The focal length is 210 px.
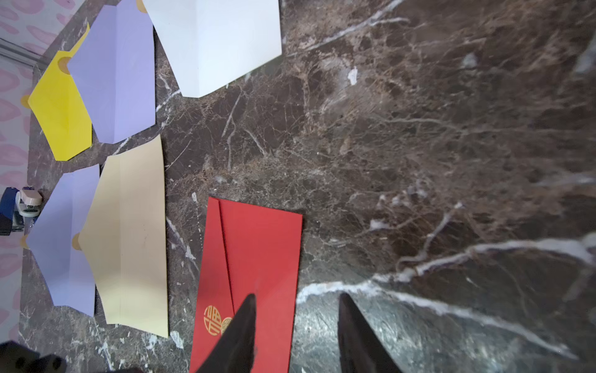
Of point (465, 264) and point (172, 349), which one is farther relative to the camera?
point (172, 349)

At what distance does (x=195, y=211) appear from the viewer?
22.6cm

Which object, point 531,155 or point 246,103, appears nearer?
point 531,155

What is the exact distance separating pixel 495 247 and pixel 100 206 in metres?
0.430

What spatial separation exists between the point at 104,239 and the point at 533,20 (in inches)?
18.26

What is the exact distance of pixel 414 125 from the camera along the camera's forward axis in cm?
13.5

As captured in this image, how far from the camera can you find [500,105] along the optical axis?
11.6cm

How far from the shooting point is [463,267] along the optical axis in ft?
0.391

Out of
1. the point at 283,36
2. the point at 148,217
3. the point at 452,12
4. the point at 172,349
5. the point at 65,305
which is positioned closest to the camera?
the point at 452,12

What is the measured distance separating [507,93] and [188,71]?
0.276 m

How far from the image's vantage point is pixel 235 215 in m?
0.199

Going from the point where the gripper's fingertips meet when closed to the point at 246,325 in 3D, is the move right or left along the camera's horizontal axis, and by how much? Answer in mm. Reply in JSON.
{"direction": "left", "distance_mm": 18}

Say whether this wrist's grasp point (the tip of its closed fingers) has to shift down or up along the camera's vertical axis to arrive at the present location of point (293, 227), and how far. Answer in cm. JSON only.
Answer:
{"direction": "up", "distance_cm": 2.0}

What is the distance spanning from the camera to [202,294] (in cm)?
21.2

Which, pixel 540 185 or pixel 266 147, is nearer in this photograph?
pixel 540 185

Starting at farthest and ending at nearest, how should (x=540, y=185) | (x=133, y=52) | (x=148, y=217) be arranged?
(x=133, y=52) > (x=148, y=217) > (x=540, y=185)

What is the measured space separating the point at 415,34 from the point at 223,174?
188mm

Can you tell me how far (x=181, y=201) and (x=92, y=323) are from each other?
0.271 meters

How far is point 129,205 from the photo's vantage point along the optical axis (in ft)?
0.945

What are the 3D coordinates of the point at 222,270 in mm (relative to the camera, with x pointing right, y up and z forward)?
(-70, -75, 201)

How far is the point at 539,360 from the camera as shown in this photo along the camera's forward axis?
0.104m

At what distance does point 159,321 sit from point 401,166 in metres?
0.296

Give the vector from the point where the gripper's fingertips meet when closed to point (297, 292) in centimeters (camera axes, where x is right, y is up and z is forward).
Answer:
(0.1, -2.7, 7.0)

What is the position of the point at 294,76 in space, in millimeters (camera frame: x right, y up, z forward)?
(-1, 88, 179)

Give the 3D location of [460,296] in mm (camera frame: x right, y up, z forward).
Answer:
(94, -58, 119)

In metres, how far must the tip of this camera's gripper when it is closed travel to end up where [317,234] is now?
0.069

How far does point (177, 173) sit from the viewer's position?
0.245 meters
